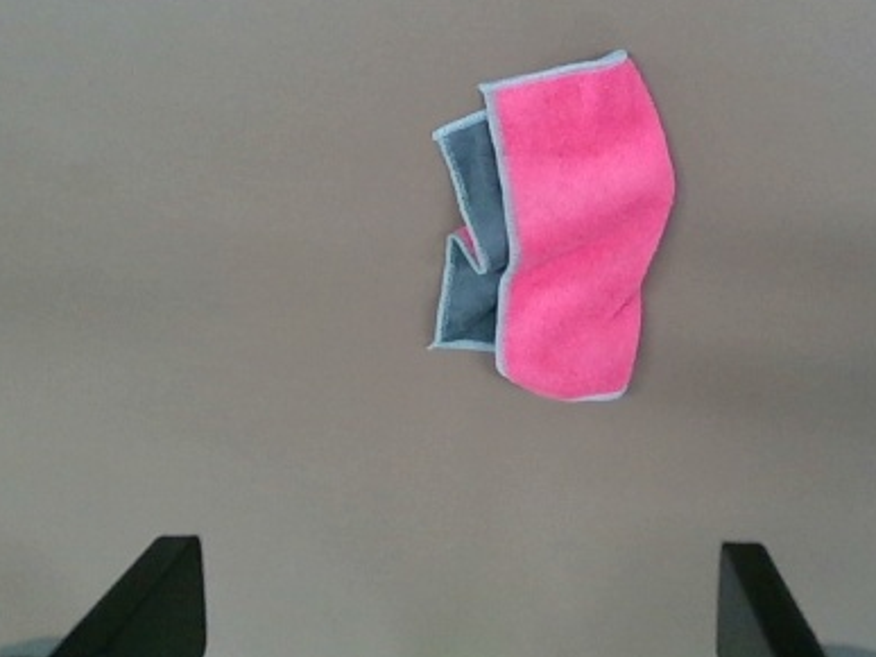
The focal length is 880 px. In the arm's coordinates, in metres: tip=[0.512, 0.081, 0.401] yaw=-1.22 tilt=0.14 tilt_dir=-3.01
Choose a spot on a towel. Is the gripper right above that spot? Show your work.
Towel: at (560, 171)
Where the gripper would land: (523, 180)
Gap right in the image ≈ 0.022 m
Gap up in the image ≈ 0.006 m
Image right, in the arm's axes = (cos(yaw), sin(yaw)) = (cos(-1.22), sin(-1.22)) = (0.344, -0.939)
Image up, in the arm's axes = (-sin(yaw), cos(yaw)) = (0.939, 0.344)
Move = gap right · image right + gap up · image up = 0.022 · (0.344, -0.939) + 0.006 · (0.939, 0.344) = (0.013, -0.019) m
New position = tip + move = (0.512, 0.081) + (0.013, -0.019) = (0.525, 0.062) m
Distance to move = √(0.013² + (-0.019)²) = 0.023 m
Lined up (within 0.02 m)? 0.023 ≥ 0.02, so no
